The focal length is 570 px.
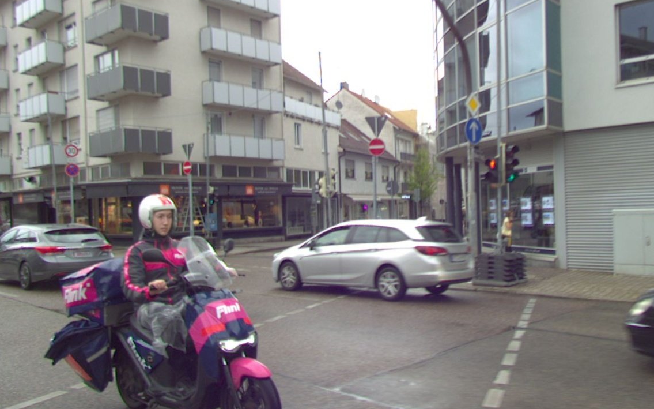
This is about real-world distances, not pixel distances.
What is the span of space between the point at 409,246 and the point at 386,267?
0.59 m

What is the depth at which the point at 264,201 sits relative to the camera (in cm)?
3694

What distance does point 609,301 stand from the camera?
10176mm

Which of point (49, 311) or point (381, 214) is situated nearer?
point (49, 311)

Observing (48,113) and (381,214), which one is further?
(381,214)

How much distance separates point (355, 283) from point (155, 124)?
2140cm

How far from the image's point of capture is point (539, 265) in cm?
1508

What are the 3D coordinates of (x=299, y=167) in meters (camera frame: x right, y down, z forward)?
(-1.76, -2.33, 37.45)

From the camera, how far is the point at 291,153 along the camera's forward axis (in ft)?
120

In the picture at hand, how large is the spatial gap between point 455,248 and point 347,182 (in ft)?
114

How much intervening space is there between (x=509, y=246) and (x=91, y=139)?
2314 centimetres

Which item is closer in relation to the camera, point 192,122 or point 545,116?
point 545,116

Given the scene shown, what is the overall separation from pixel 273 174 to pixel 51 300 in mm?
24430

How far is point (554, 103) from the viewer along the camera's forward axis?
46.9ft

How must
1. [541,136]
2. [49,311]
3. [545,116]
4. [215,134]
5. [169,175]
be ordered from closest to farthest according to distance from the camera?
[49,311] < [545,116] < [541,136] < [215,134] < [169,175]

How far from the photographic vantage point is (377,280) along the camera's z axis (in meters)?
10.6

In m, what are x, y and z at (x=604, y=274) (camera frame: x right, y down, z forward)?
(6.70, 1.64, 13.55)

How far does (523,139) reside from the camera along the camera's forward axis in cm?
1531

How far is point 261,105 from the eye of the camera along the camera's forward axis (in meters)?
33.3

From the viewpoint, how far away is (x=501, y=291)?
11.9 m

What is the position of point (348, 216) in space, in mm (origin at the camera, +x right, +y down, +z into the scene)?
(1935, 955, 49470)

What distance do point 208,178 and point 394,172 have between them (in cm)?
2919

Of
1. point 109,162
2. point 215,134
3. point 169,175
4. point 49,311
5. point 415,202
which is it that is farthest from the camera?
point 415,202
